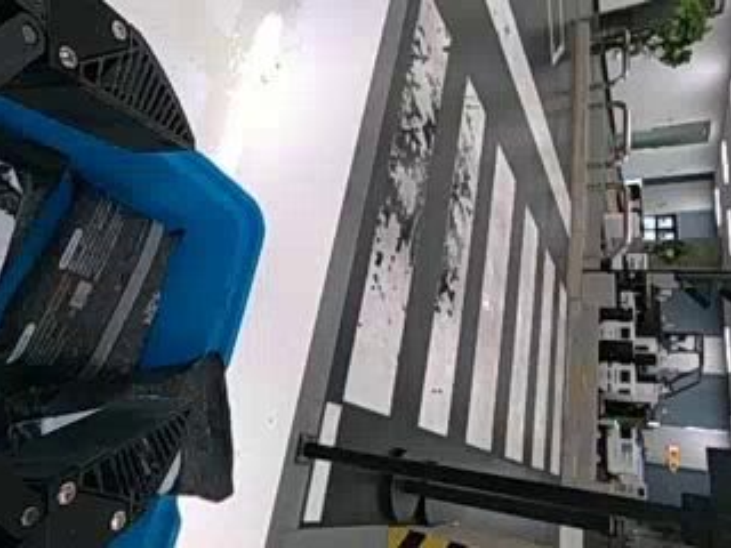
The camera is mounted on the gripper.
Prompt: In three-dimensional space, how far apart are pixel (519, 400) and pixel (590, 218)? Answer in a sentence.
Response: A straight line from pixel (519, 400) to pixel (590, 218) would be 4465 millimeters long.

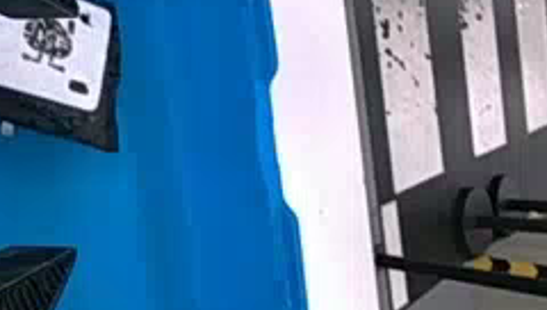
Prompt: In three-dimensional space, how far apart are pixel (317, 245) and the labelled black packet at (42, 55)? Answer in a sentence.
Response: A straight line from pixel (317, 245) to the labelled black packet at (42, 55) would be 282 millimeters long.

